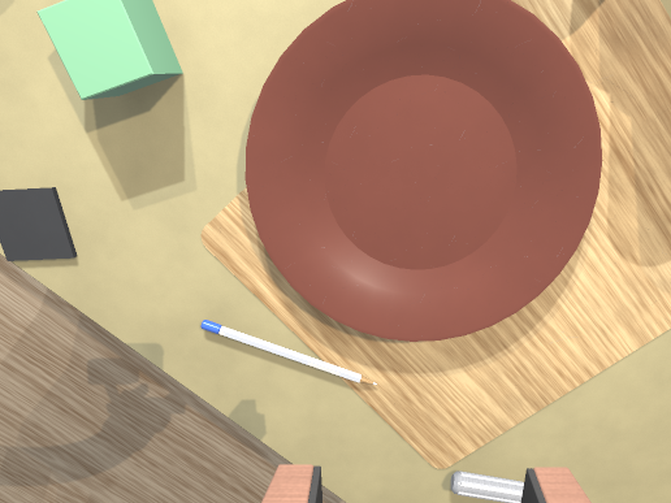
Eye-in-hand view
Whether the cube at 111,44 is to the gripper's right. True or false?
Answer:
false
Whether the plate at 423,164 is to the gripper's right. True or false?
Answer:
true
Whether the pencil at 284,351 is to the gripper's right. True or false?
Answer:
false
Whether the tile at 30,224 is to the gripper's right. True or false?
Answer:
false
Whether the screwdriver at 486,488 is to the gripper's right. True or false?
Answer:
true
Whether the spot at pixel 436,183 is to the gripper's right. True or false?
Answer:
true
